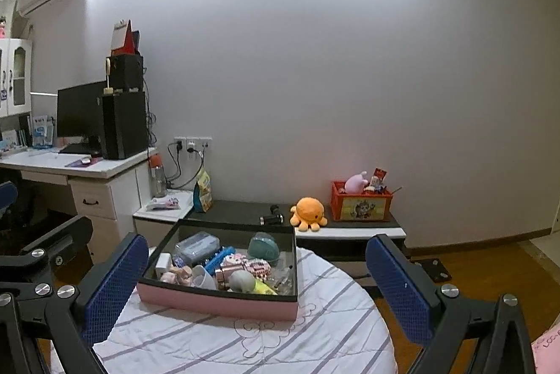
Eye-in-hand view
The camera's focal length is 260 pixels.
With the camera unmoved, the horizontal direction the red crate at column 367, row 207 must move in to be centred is left.
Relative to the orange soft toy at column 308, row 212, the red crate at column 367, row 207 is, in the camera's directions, 341 mm right, 8 mm up and 40 mm forward.
